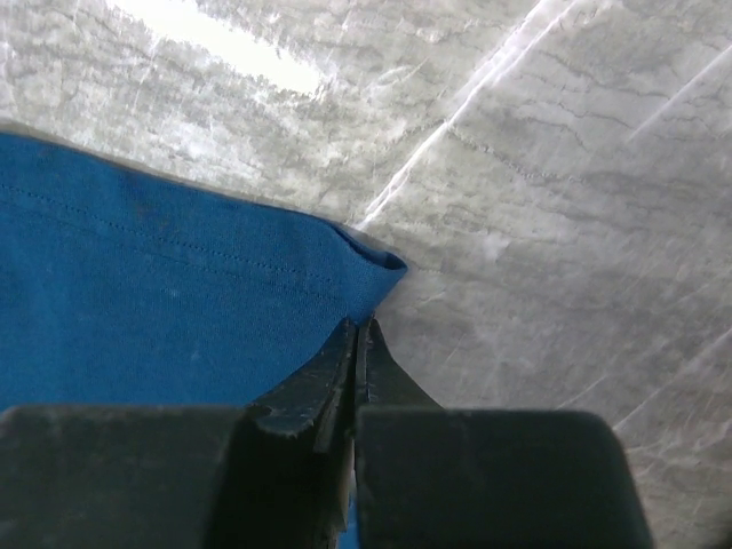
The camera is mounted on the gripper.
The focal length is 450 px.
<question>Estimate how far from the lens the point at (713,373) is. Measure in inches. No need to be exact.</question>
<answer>~6in</answer>
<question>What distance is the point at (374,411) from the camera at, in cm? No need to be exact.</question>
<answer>~3cm</answer>
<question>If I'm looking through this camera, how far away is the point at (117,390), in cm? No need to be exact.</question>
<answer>~17cm</answer>
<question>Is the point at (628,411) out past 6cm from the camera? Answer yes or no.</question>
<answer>Yes</answer>
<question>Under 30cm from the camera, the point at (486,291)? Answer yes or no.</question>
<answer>Yes</answer>
